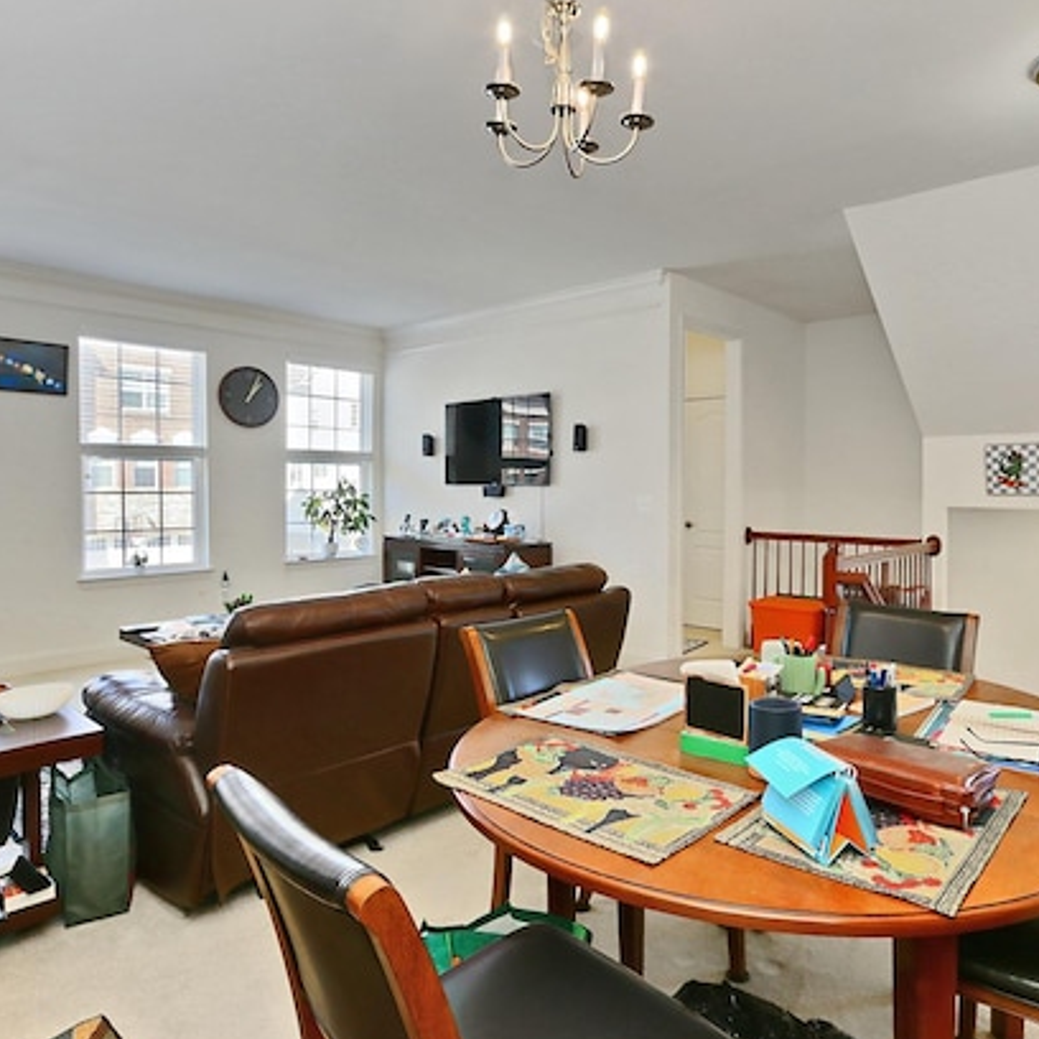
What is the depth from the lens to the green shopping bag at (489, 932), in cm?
166.6
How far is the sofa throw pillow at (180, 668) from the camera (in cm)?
235.4
